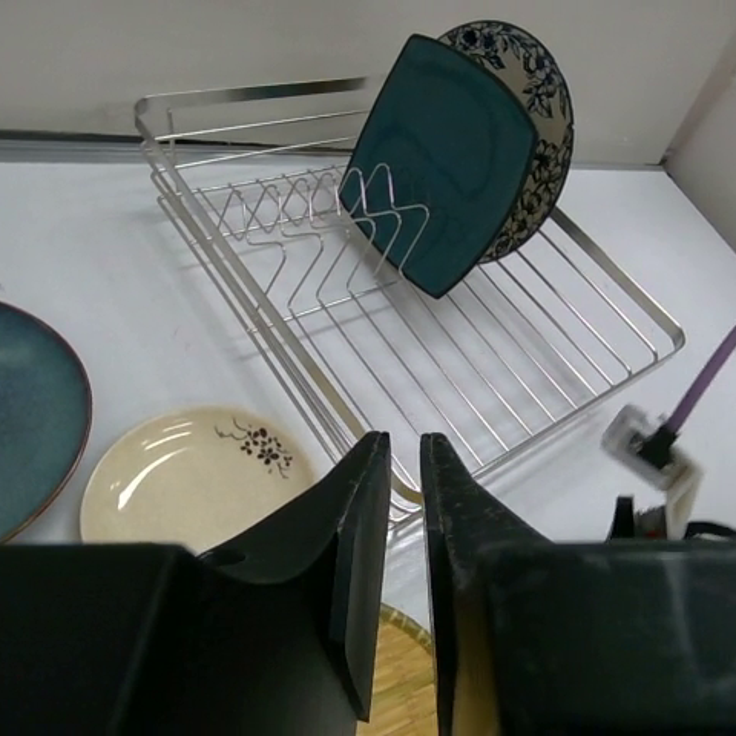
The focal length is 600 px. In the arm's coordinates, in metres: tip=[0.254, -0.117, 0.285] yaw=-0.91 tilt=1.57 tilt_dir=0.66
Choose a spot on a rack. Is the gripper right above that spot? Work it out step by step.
Rack: at (494, 364)
Going straight down, the gripper lands at: (283, 684)
Offset right in the picture ≈ 0.157 m
Offset up in the picture ≈ 0.288 m
Picture right, in the arm's axes = (cos(yaw), sin(yaw)) = (cos(-0.91), sin(-0.91)) = (0.614, -0.790)
Picture up, in the arm's axes = (-sin(yaw), cos(yaw)) = (0.790, 0.614)
Move = offset right × picture right + offset up × picture up = 0.157 × (0.614, -0.790) + 0.288 × (0.790, 0.614) = (0.324, 0.053) m
New position = tip + move = (0.254, -0.117) + (0.324, 0.053) = (0.578, -0.064) m
Length of the move = √(0.324² + 0.053²) = 0.328 m
Lined up (within 0.02 m)? 0.328 ≥ 0.02, so no
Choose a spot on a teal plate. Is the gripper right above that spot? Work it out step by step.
Teal plate: at (446, 126)
Going straight down, the gripper lands at: (283, 684)
Offset right in the picture ≈ 0.060 m
Offset up in the picture ≈ 0.400 m
Picture right, in the arm's axes = (cos(yaw), sin(yaw)) = (cos(-0.91), sin(-0.91)) = (0.614, -0.790)
Picture up, in the arm's axes = (-sin(yaw), cos(yaw)) = (0.790, 0.614)
Move = offset right × picture right + offset up × picture up = 0.060 × (0.614, -0.790) + 0.400 × (0.790, 0.614) = (0.353, 0.198) m
New position = tip + move = (0.254, -0.117) + (0.353, 0.198) = (0.607, 0.081) m
Length of the move = √(0.353² + 0.198²) = 0.405 m
Lined up (within 0.02 m)? 0.405 ≥ 0.02, so no
